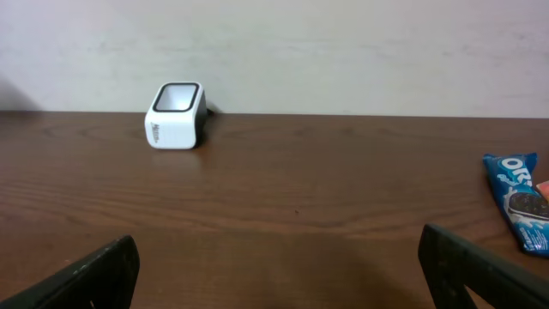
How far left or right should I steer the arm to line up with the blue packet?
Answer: Right: 11 in.
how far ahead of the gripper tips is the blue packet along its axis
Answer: 8 in.
